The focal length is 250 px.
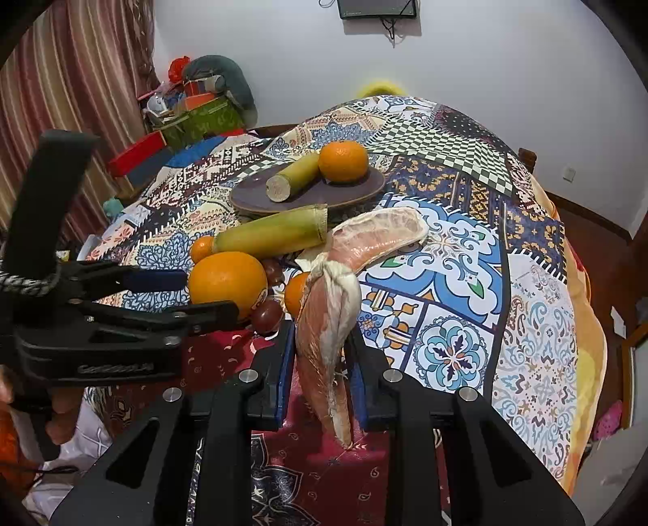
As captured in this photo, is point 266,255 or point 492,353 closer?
point 492,353

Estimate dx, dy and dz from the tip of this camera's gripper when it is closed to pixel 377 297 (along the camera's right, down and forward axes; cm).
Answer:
(4.3, -1.6, 4.9)

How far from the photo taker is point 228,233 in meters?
0.218

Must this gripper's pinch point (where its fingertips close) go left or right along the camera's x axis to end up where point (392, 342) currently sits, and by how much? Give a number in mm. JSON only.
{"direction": "right", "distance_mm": 49}

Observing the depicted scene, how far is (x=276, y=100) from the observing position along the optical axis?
1354 mm

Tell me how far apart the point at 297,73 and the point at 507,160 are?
134.0 centimetres

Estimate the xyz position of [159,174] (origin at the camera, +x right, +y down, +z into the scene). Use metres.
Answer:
(-0.662, -0.396, 0.852)

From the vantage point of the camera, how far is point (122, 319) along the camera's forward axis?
0.090m

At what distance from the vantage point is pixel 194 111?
1148 millimetres

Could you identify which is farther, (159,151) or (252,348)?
(159,151)

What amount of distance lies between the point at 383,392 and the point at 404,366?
81 millimetres

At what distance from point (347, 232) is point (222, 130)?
1.586 metres

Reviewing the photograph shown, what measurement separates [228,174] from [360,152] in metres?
0.211

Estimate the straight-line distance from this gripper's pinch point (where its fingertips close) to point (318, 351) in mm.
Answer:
30

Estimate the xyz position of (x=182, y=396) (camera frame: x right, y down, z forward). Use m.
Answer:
(-0.041, 0.039, 0.062)

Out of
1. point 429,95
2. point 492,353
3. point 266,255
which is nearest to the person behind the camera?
point 492,353

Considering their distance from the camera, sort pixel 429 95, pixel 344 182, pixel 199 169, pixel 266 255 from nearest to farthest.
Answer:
1. pixel 266 255
2. pixel 344 182
3. pixel 199 169
4. pixel 429 95

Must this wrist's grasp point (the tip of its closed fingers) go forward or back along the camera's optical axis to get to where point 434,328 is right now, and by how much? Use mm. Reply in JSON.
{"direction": "forward", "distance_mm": 26}

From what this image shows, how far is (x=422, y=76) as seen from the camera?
3.054 ft

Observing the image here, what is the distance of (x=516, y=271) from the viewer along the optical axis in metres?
0.177

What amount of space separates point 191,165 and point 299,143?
21.2cm

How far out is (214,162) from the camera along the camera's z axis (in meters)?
0.378

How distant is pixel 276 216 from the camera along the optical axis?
20.7cm

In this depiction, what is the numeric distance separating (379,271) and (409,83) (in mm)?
1342

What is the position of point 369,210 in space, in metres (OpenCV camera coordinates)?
(0.054, -0.061, 0.253)

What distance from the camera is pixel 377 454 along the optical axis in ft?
0.347

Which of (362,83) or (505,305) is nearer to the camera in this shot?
(505,305)
